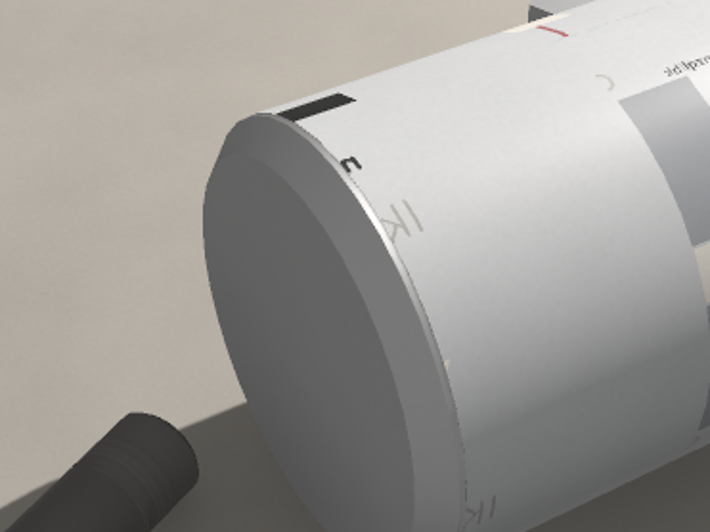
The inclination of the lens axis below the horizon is 41 deg.
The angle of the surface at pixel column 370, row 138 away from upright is 89 deg.
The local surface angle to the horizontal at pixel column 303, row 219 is 89 deg.
